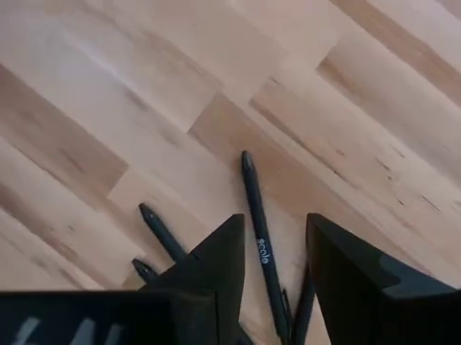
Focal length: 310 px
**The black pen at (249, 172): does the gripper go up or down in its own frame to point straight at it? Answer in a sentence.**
Go down.

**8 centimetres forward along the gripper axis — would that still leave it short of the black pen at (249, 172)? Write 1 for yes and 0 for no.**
1

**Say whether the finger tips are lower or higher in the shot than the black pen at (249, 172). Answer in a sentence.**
In the shot, the finger tips appear lower than the black pen at (249, 172).

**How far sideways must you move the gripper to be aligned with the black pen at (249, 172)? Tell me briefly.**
Roughly 1.0 centimetres to the left.

